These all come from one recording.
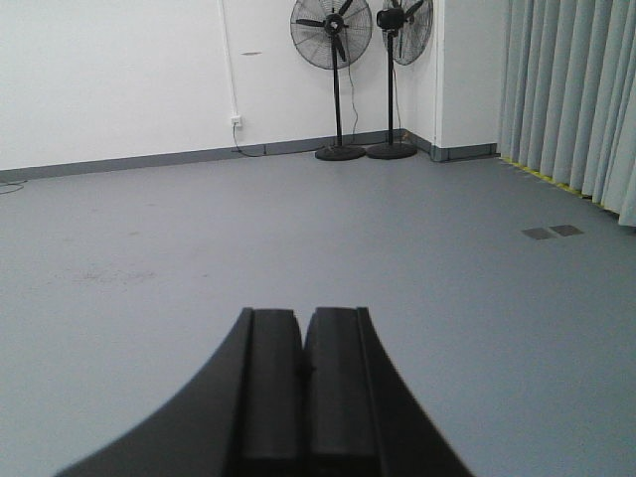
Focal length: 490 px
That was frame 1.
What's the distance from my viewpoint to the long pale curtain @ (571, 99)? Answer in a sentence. The z-distance from the camera to the long pale curtain @ (571, 99) is 2.55 m.
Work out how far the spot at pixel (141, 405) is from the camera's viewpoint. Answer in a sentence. The spot at pixel (141, 405) lies at roughly 1.41 m from the camera.
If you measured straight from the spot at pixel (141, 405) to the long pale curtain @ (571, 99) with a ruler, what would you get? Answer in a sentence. The spot at pixel (141, 405) and the long pale curtain @ (571, 99) sit about 2.44 m from each other.
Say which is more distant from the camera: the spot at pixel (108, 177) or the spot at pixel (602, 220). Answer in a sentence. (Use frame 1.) From the camera's viewpoint, the farther of the spot at pixel (108, 177) and the spot at pixel (602, 220) is the spot at pixel (108, 177).
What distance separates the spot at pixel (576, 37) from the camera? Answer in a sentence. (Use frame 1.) The distance from the camera to the spot at pixel (576, 37) comes out to 2.44 m.
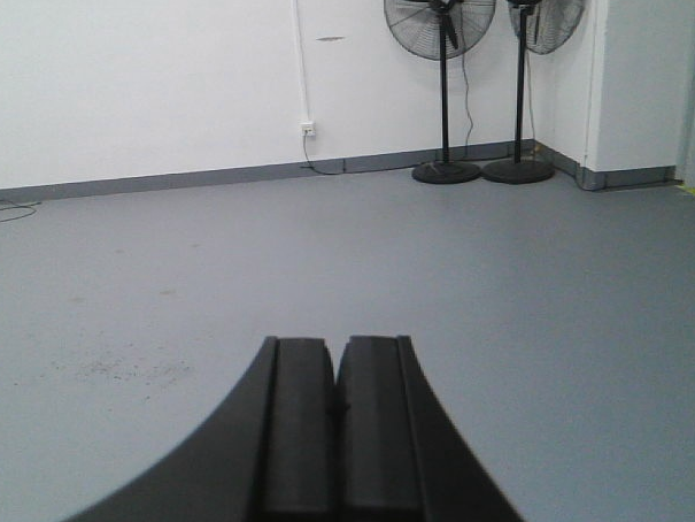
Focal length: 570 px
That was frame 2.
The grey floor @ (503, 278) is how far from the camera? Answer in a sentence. The grey floor @ (503, 278) appears at a camera distance of 2.09 m.
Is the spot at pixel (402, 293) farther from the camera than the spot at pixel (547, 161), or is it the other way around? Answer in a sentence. Comparing the spot at pixel (547, 161) and the spot at pixel (402, 293), the more distant object is the spot at pixel (547, 161).
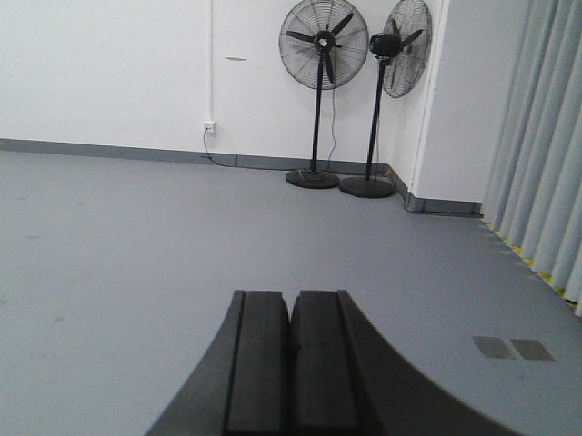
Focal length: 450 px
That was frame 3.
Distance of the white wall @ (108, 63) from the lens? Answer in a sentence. The estimated depth of the white wall @ (108, 63) from the camera is 3.26 m.
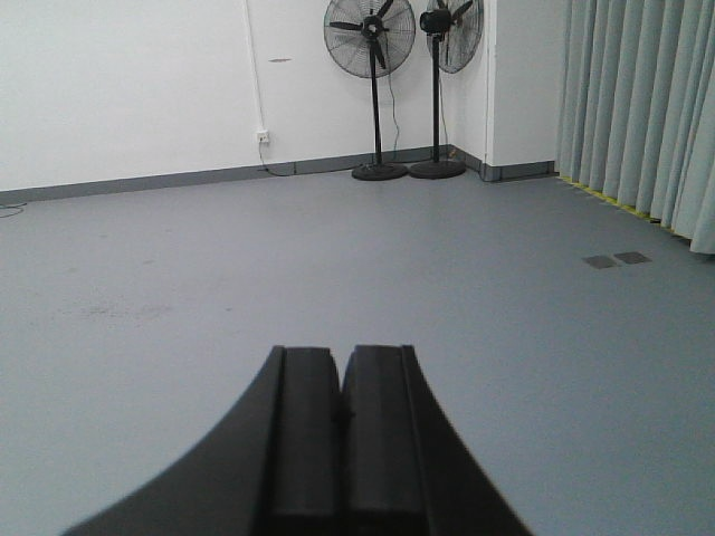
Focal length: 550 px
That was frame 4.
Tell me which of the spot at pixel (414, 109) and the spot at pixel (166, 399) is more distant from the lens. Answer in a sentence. Comparing the spot at pixel (414, 109) with the spot at pixel (166, 399), the object at greater depth is the spot at pixel (414, 109).
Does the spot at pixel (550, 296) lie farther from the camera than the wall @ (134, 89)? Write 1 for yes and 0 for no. 0
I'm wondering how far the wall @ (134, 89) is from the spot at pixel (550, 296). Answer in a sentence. The spot at pixel (550, 296) and the wall @ (134, 89) are 2.94 m apart.
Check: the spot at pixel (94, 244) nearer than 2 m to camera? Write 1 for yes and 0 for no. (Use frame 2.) 0
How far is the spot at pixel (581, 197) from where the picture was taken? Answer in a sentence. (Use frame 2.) Seen from the camera, the spot at pixel (581, 197) lies at a depth of 2.77 m.
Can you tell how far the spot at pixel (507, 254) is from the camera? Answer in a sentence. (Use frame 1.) The depth of the spot at pixel (507, 254) is 2.08 m.
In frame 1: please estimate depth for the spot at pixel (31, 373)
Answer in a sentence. The estimated depth of the spot at pixel (31, 373) from the camera is 1.59 m.
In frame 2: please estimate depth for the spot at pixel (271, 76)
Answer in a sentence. The spot at pixel (271, 76) is at a depth of 3.21 m.
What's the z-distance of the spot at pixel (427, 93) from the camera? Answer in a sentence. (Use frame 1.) From the lens, the spot at pixel (427, 93) is about 3.44 m away.
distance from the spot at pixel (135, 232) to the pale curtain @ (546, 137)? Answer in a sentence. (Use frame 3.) As the crow flies, the spot at pixel (135, 232) to the pale curtain @ (546, 137) is 2.04 m.
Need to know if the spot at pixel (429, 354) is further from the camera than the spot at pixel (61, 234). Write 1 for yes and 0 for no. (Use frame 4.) 0
